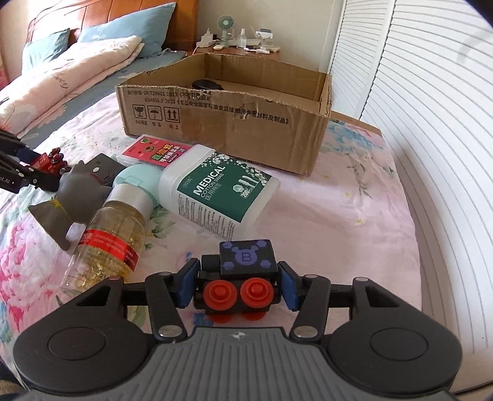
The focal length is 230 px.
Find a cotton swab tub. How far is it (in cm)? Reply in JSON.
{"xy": [216, 197], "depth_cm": 15.9}
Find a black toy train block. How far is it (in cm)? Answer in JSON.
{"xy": [243, 278], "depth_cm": 11.3}
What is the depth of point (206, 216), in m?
0.162
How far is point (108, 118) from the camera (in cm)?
31.9
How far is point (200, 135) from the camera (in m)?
0.243
